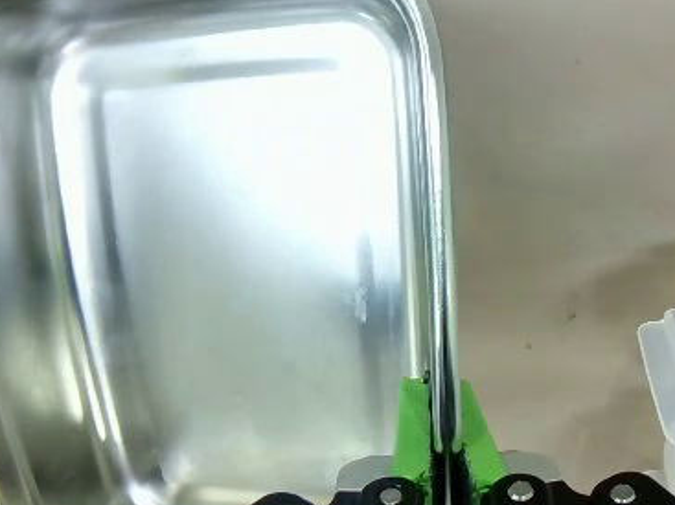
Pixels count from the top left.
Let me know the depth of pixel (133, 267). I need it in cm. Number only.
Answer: 30.9
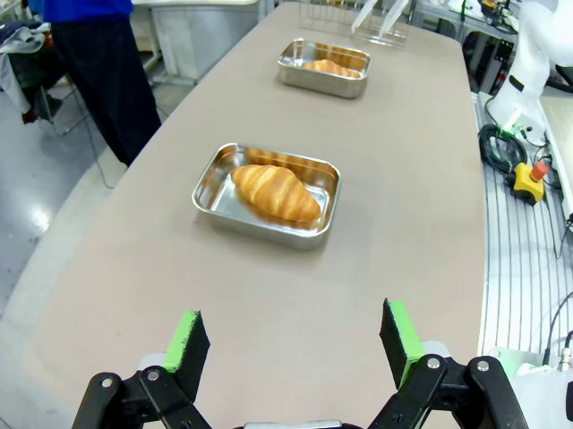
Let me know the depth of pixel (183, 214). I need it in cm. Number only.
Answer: 46.6
